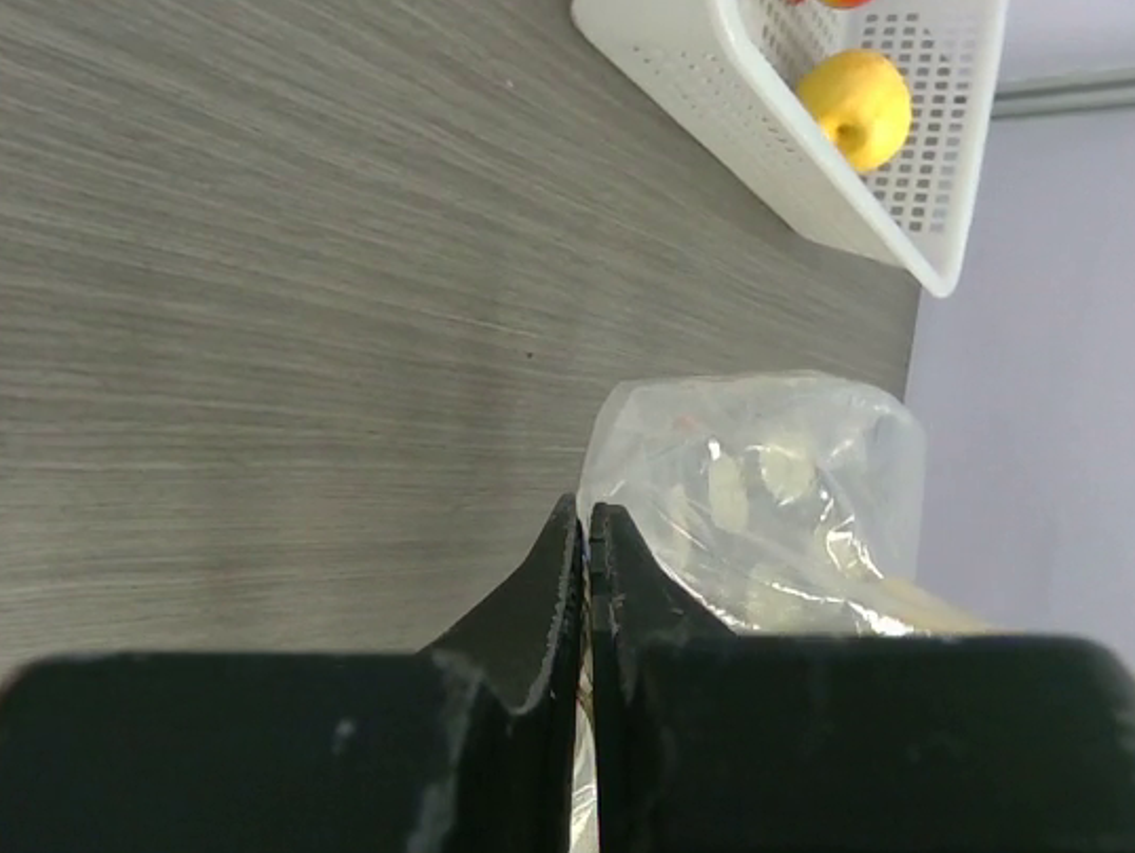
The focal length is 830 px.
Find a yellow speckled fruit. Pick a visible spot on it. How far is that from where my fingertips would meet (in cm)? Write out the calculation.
Where the fingertips would meet: pixel (593, 518), depth ~ 14.9 cm
Yellow speckled fruit: pixel (855, 93), depth ~ 49.8 cm
Ahead = object depth - fingertip depth = 49.8 - 14.9 = 34.9 cm
Right of the fingertips ~ 15.0 cm
Down from the fingertips ~ -21.3 cm
Total distance = sqrt(ahead**2 + right**2 + down**2) = sqrt(34.9**2 + 15.0**2 + (-21.3)**2) = 43.6 cm
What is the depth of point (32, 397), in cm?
22.9
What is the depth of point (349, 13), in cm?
29.3
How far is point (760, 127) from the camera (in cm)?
38.8
